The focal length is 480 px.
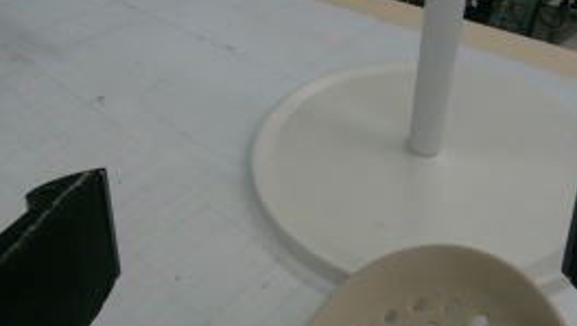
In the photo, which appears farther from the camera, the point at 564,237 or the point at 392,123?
the point at 392,123

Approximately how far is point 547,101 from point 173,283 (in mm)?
258

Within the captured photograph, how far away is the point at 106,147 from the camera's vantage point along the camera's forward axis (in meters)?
0.321

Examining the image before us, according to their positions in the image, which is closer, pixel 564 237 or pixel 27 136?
pixel 564 237

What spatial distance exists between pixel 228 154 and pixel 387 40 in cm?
19.6

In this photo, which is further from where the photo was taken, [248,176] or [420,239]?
[248,176]

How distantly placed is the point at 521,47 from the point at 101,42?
376 mm

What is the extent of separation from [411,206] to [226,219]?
0.329 ft

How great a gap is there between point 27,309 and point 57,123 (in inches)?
12.46

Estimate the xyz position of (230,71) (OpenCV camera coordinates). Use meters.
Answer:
(-0.048, -0.075, 0.392)

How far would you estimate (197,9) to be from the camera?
0.496m

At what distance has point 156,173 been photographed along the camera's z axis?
29.7 cm

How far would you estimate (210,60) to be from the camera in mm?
409

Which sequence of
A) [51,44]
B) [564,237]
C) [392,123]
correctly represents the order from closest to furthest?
[564,237] < [392,123] < [51,44]

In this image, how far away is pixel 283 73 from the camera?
38.4cm

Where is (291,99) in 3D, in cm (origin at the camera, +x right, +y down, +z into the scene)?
(0.2, -4.4, 33.0)

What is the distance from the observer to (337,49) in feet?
1.344

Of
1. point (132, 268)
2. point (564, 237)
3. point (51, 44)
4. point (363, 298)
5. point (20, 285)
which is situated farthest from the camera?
point (51, 44)

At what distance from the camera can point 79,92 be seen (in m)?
0.380

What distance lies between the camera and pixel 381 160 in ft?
0.900

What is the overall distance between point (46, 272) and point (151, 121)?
28.2 centimetres

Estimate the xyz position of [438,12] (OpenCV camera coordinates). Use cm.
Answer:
(7.1, -7.2, 22.6)

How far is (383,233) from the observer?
0.761ft
